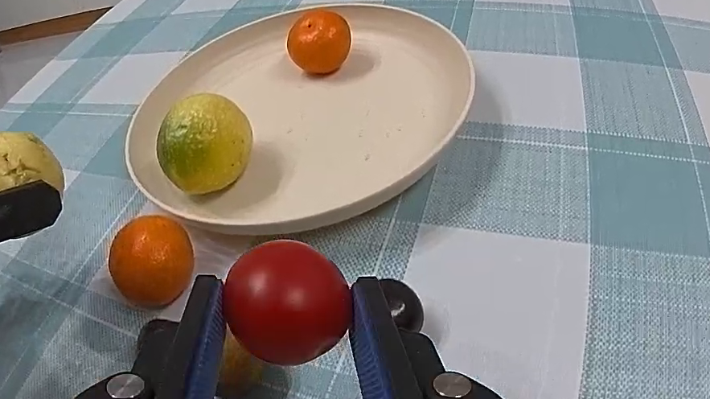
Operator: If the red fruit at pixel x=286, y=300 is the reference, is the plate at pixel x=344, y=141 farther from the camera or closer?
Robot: Farther
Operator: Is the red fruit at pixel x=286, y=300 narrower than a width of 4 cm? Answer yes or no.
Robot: Yes
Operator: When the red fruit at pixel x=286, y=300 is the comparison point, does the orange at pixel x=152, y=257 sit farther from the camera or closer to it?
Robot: Farther
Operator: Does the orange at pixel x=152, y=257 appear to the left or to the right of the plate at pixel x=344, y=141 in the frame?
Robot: Left
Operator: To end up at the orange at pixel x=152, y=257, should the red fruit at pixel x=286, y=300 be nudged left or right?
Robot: Left
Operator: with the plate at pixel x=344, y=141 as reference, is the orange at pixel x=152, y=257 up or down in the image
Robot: Down
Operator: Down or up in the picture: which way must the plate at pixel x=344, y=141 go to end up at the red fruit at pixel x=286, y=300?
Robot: Down
